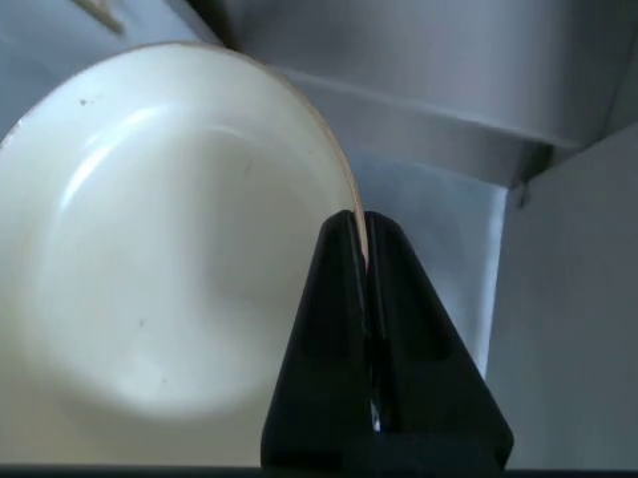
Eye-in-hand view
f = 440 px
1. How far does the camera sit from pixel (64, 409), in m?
0.15
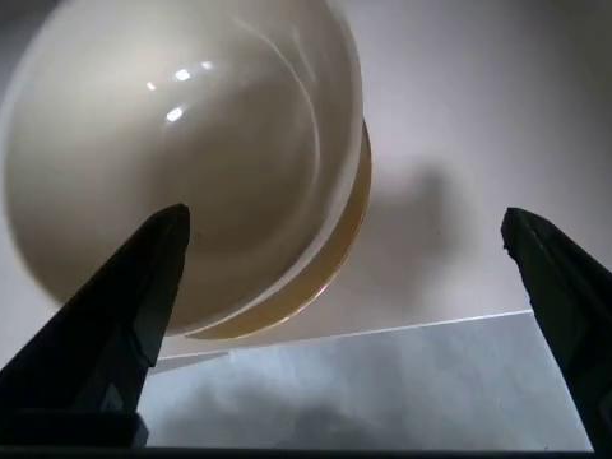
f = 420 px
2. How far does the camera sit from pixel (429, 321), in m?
0.19
